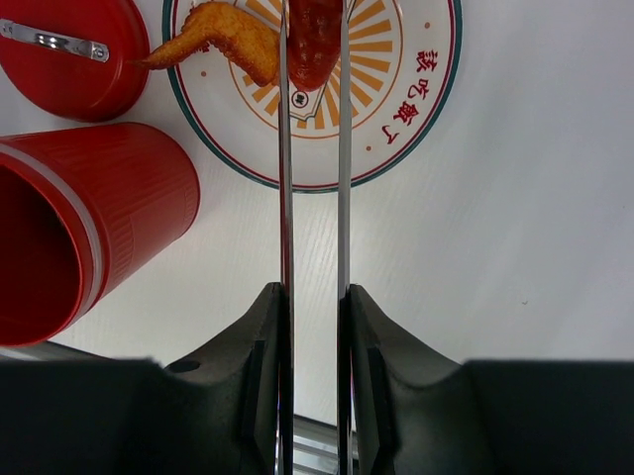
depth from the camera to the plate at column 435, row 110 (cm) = 27
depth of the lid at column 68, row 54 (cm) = 27
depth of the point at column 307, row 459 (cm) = 42
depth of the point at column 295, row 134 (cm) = 30
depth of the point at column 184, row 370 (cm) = 7
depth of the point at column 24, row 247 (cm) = 27
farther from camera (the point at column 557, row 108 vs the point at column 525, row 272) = point at column 525, row 272
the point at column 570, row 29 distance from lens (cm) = 26
